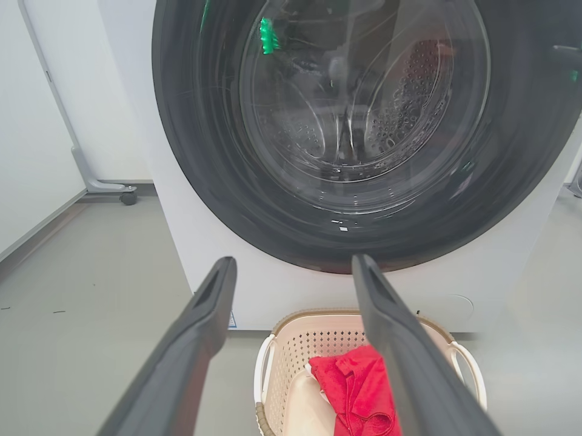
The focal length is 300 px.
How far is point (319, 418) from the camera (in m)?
0.409
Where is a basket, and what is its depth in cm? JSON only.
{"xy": [295, 346], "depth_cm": 45.4}
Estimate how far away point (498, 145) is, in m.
0.312
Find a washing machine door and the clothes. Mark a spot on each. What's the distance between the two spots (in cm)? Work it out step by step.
Washing machine door: at (520, 151), depth ~ 30.2 cm
Clothes: at (353, 375), depth ~ 40.2 cm
Gap in the image plane ~ 32.0 cm
Depth gap = 40.2 - 30.2 = 10.0 cm
Distance = sqrt(gap in the image plane**2 + depth gap**2) = sqrt(32.0**2 + 10.0**2) = 33.5 cm
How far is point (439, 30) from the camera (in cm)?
28.8
